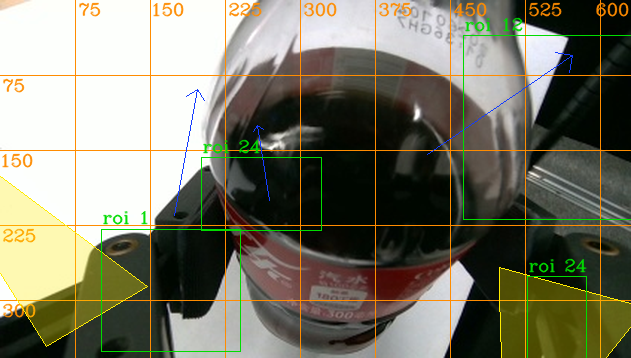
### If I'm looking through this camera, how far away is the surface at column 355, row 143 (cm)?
~6.2 centimetres

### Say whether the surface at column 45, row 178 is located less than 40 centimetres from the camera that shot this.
Yes

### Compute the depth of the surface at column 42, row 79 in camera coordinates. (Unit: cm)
~26.3 centimetres

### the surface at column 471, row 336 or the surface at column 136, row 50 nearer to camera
The surface at column 471, row 336

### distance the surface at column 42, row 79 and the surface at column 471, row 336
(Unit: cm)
~35.7 centimetres

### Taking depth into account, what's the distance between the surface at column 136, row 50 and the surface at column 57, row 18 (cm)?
~10.3 centimetres

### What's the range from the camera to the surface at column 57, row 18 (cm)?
~31.9 centimetres

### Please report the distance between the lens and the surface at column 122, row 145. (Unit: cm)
~22.7 centimetres

